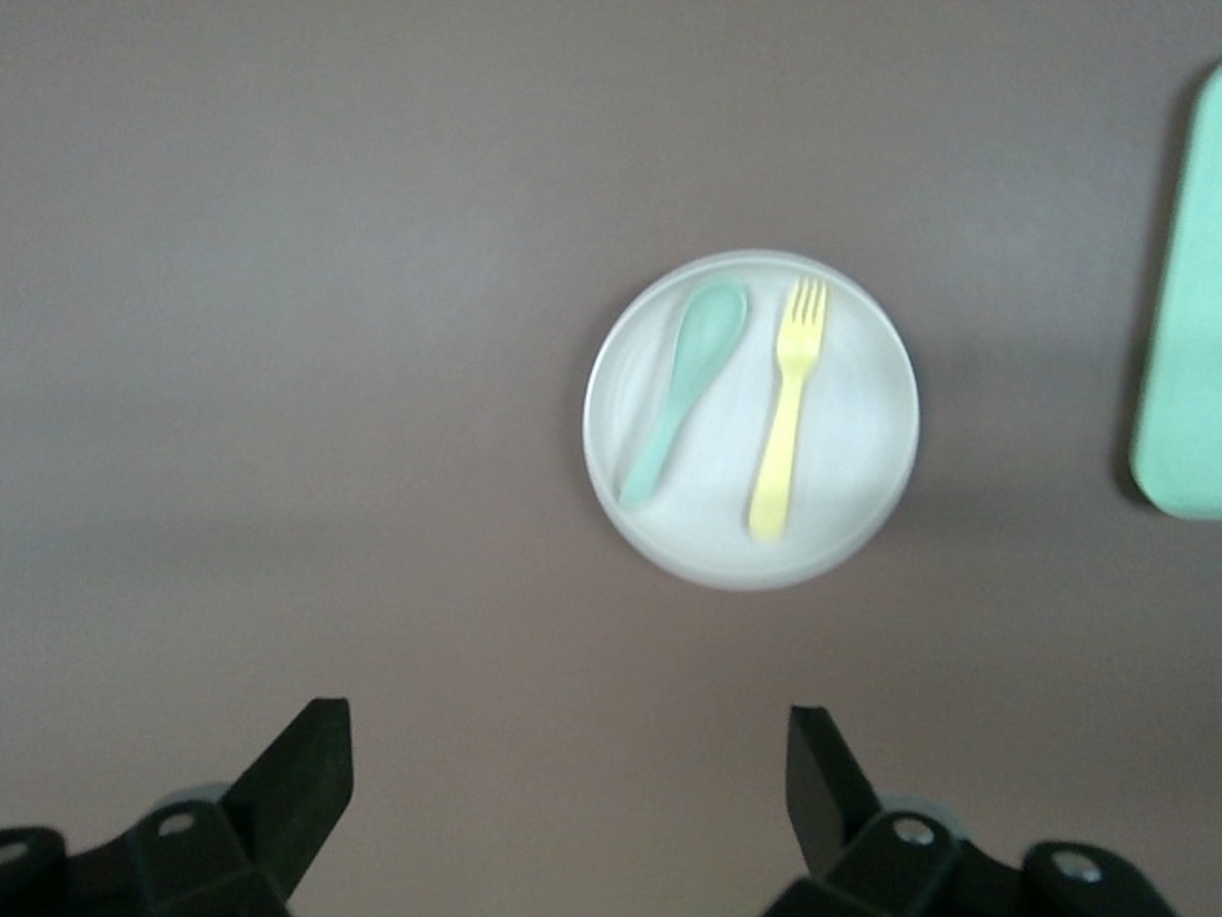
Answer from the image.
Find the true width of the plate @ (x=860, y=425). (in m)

Somewhere near 0.205 m.

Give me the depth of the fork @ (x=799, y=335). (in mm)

Looks like 446 mm.

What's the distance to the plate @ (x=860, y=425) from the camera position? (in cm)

I'd estimate 45.9 cm.

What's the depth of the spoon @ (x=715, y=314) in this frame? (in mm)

The camera is 444 mm from the spoon @ (x=715, y=314).

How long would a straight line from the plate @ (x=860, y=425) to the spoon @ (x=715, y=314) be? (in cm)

Roughly 11.4 cm.

